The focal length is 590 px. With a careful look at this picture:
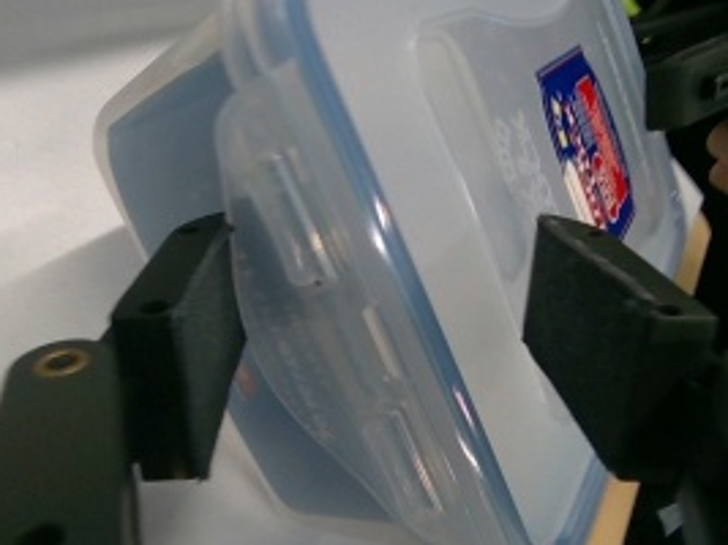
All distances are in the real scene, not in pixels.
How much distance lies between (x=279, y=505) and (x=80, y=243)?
0.08m

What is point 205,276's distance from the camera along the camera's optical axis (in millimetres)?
84

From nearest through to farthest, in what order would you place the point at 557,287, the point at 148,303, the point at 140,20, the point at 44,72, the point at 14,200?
the point at 148,303 → the point at 557,287 → the point at 14,200 → the point at 44,72 → the point at 140,20

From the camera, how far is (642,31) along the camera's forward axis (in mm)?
256

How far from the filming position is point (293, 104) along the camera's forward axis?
83mm

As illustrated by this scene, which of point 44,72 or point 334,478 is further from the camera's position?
point 44,72

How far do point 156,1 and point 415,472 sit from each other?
19.6 cm

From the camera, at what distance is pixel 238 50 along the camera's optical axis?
0.280 ft

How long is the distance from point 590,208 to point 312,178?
125mm

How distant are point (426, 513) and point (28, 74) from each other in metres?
0.16

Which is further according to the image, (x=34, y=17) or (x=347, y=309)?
(x=34, y=17)

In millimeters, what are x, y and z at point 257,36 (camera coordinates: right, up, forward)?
(-15, 33, 83)

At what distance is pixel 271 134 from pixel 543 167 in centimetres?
10.6

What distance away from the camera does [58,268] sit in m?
0.14

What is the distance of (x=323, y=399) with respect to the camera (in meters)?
0.10

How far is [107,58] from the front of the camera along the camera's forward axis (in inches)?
7.34

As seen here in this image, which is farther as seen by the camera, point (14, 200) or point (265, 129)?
point (14, 200)

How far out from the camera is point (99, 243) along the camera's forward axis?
153 millimetres

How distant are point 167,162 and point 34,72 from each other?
0.298 ft

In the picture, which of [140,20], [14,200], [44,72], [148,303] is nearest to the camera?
[148,303]

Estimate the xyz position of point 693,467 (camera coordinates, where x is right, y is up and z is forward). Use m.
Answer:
(0.042, -0.025, 0.075)

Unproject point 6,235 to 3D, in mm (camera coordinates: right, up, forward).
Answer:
(-86, 9, 140)

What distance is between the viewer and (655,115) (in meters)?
0.21
